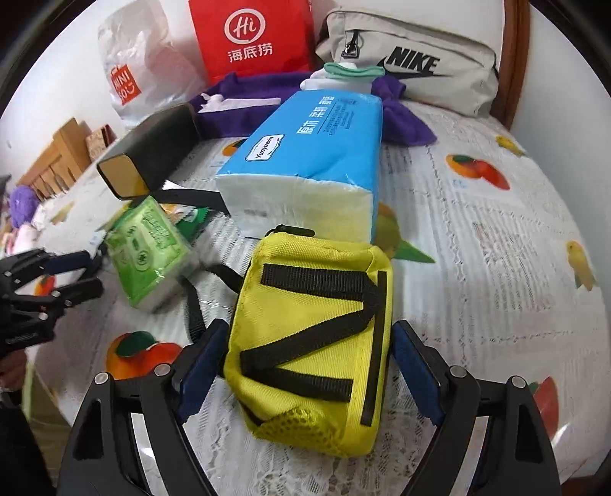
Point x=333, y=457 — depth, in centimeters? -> 8.1
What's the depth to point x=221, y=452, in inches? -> 3.3
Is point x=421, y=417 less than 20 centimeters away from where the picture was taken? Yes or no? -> Yes.
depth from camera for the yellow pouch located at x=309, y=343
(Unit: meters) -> 0.095
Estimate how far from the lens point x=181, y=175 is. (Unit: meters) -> 0.221
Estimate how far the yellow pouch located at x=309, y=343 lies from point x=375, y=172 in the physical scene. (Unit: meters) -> 0.091
